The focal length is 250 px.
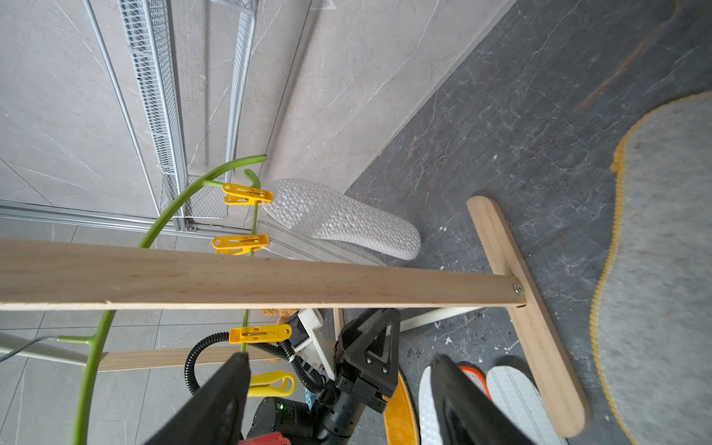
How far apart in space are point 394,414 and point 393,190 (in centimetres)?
35.5

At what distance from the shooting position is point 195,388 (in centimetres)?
29.0

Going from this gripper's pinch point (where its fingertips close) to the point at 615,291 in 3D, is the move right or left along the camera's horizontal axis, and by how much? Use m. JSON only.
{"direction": "right", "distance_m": 0.212}

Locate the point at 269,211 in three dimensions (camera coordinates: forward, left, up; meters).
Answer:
(0.272, 0.080, 0.012)

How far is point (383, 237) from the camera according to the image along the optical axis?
0.337 metres

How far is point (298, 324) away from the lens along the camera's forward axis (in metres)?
0.320

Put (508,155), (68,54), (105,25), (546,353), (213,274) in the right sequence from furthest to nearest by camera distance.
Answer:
(68,54) > (105,25) > (508,155) > (546,353) > (213,274)

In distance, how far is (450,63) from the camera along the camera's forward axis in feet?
1.266

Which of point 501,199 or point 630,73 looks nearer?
point 630,73

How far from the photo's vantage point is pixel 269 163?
0.591 metres

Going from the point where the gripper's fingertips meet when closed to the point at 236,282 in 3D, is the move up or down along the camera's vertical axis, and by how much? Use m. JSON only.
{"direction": "up", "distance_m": 0.020}

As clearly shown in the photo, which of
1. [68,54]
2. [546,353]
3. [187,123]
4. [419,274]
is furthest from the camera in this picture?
[187,123]

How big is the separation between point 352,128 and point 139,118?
397mm

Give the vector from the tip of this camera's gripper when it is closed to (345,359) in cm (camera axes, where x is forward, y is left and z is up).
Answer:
(21.0, -0.2, -10.5)

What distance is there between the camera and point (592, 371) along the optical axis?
208 millimetres

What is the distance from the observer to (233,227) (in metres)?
0.898

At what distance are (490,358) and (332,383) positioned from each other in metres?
0.187

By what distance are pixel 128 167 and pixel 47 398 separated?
1.809 ft

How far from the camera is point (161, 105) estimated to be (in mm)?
402

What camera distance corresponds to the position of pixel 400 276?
7.51 inches

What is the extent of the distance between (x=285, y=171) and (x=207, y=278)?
514 mm

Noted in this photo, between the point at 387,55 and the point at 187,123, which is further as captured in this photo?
the point at 187,123

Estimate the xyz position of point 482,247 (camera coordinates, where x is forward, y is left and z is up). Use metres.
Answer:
(0.306, -0.172, -0.029)

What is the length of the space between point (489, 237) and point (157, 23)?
47.0 centimetres

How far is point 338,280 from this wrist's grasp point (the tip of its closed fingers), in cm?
7.2

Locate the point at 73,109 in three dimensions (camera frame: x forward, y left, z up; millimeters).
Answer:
(429, 465, 183)

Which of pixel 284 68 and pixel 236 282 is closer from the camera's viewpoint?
pixel 236 282
